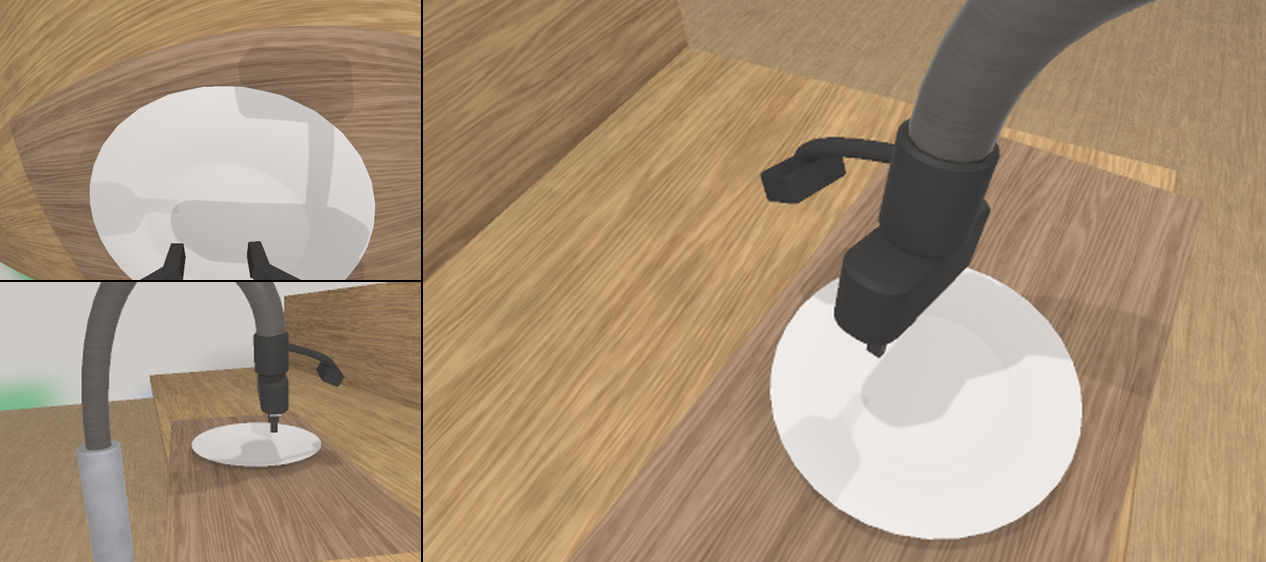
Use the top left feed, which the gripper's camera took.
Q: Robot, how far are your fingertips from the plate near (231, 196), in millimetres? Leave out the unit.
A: 49
